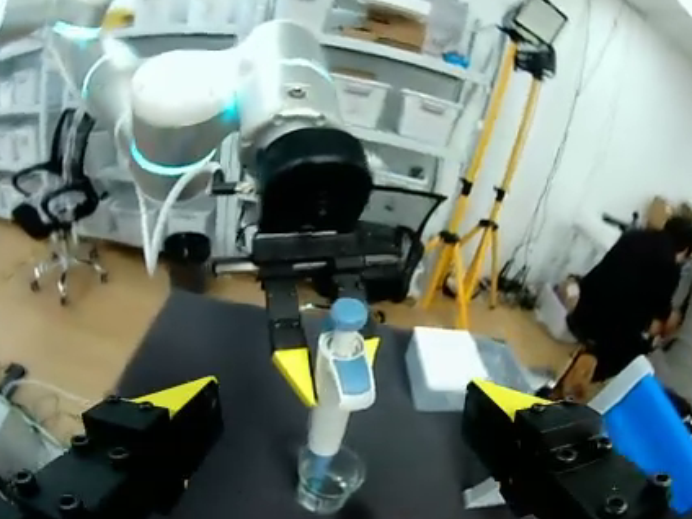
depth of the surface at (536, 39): 116.1 centimetres
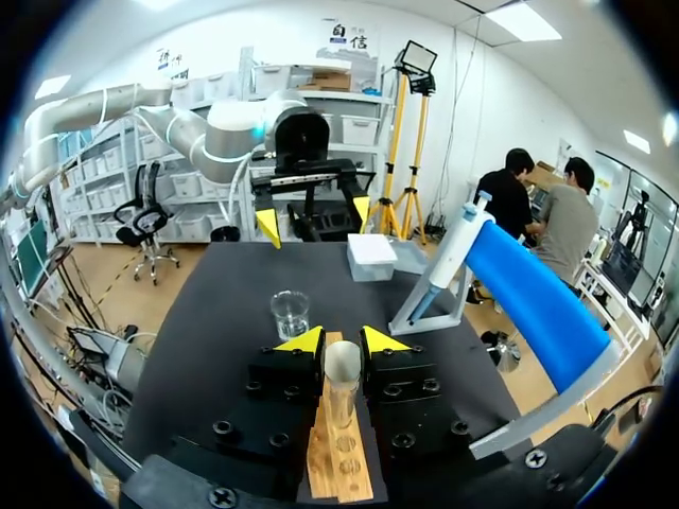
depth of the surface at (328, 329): 41.6 centimetres
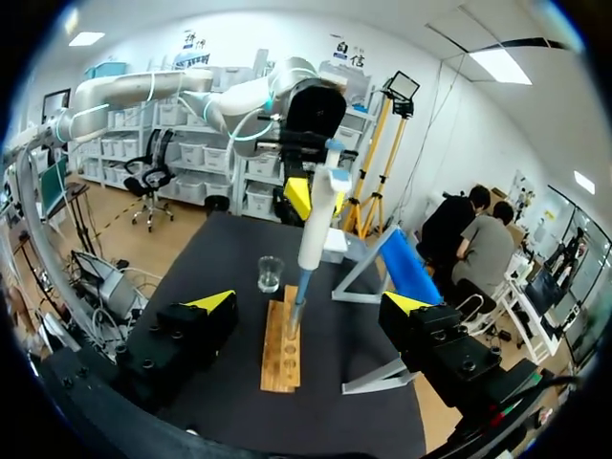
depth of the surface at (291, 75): 27.4 centimetres
